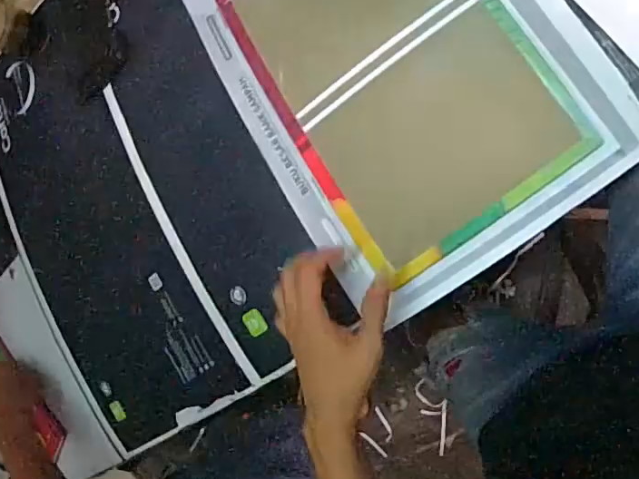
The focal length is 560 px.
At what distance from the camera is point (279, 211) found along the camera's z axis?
573 mm

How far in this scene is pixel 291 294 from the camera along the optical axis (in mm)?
457

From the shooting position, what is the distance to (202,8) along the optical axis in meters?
0.583

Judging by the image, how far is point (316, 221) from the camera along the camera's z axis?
546 millimetres

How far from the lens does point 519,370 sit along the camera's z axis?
24.07 inches

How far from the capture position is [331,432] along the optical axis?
42.8cm

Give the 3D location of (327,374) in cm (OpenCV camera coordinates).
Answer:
(0.2, 10.6, 42.9)

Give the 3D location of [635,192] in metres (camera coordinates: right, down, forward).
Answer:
(0.321, -0.040, 0.503)

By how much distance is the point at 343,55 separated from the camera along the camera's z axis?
1.671 ft

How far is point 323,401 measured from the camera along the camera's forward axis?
429 millimetres

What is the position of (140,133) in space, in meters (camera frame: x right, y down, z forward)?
(-0.220, -0.115, 0.642)

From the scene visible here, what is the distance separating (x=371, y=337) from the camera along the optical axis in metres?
0.431
